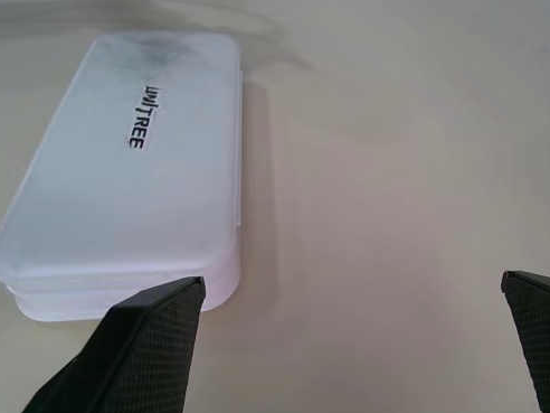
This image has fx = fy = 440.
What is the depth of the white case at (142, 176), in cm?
16.7
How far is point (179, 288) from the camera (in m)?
0.089
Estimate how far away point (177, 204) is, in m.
0.166
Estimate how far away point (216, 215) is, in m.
0.165
